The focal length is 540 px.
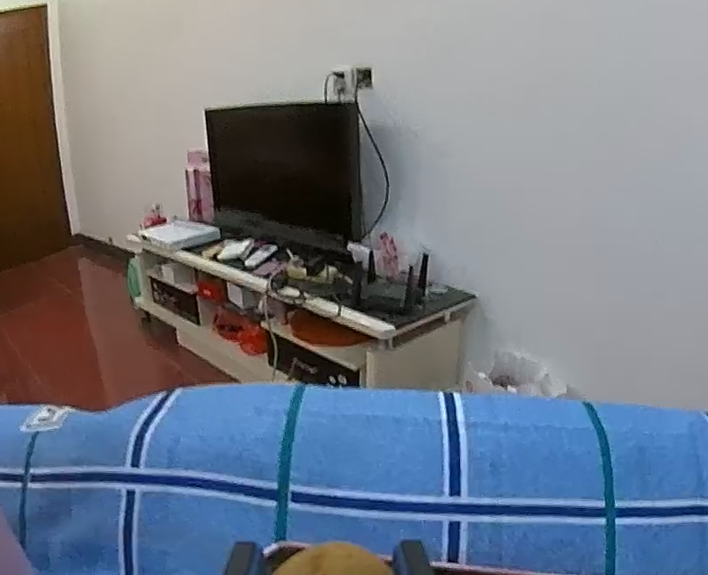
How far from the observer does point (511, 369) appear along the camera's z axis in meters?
1.468

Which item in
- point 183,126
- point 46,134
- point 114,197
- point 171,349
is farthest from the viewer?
point 46,134

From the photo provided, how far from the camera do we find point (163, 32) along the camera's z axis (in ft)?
7.850

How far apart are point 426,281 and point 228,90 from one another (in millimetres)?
1219

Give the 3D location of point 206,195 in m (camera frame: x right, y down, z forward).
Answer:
(-0.609, -0.406, 2.201)

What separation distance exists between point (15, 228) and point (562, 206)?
378.5cm

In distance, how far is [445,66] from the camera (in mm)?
1436

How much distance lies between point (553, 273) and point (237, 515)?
128.3 cm

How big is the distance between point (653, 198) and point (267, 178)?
48.72 inches

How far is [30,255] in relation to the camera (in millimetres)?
3644

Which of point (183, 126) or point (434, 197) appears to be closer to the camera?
point (434, 197)

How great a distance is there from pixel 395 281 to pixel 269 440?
1.243 metres

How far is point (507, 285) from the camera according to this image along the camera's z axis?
146.6cm

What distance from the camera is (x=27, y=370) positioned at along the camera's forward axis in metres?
2.038

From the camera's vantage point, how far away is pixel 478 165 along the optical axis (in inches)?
57.01

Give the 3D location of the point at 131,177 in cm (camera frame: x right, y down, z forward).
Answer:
(-128.4, -70.9, 297.1)

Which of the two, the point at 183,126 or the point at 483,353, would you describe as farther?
the point at 183,126

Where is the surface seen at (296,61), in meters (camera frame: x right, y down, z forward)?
(-0.191, -0.833, 1.828)

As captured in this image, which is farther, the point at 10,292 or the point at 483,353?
the point at 10,292

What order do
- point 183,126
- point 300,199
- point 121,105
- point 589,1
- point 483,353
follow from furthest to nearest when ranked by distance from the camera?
point 121,105
point 183,126
point 300,199
point 483,353
point 589,1

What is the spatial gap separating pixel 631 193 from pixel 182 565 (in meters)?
1.265

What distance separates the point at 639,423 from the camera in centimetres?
24.9

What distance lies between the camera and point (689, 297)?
1106 mm
